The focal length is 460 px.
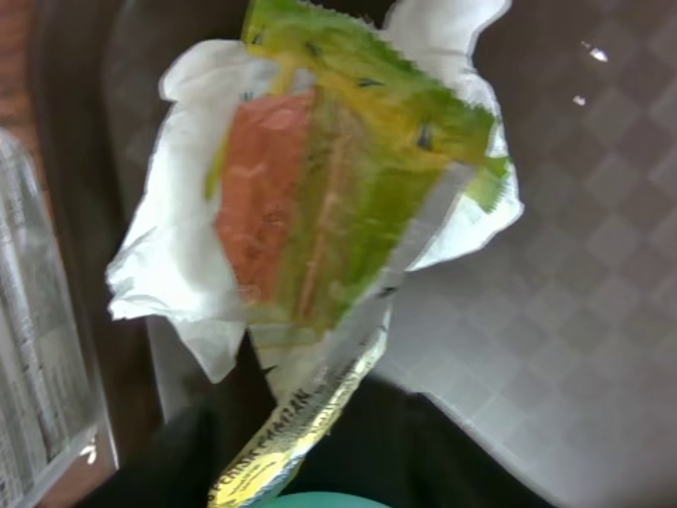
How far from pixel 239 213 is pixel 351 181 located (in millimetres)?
25

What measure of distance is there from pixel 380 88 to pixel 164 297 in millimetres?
82

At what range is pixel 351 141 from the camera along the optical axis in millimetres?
85

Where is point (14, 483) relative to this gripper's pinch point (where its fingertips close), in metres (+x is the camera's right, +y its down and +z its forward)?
(-0.074, 0.024, 0.014)

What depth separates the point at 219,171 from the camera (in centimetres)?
9.6

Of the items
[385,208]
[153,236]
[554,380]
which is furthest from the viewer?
[554,380]

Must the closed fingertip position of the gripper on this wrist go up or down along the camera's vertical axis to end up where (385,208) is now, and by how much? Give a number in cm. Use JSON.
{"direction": "up", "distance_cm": 4.2}

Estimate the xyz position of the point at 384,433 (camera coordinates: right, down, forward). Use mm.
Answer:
(14, 58, 149)

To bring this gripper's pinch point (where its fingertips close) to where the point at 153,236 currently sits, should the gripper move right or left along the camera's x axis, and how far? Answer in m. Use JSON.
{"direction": "left", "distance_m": 0.044}

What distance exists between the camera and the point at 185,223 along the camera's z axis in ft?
0.387

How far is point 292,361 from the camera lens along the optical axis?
9.2 cm

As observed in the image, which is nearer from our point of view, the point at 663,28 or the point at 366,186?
the point at 366,186

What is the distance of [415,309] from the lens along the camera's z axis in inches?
5.59

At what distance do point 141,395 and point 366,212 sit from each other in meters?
0.112

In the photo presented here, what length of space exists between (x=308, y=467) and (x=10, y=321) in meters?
0.101

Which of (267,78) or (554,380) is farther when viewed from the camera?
(554,380)

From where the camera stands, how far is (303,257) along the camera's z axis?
0.293 feet

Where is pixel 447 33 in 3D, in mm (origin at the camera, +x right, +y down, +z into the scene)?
(25, -51, 108)

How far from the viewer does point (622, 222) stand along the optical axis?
5.31 inches

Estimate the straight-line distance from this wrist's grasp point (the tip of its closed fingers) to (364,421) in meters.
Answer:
0.060

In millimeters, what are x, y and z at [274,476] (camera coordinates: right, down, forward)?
(-15, 52, 106)

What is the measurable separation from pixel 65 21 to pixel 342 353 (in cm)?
12.8

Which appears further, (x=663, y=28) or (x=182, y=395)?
(x=182, y=395)

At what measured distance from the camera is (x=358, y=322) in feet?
0.285

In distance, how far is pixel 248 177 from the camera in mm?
93

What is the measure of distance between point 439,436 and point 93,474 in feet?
0.470

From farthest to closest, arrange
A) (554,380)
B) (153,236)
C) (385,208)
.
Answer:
(554,380)
(153,236)
(385,208)
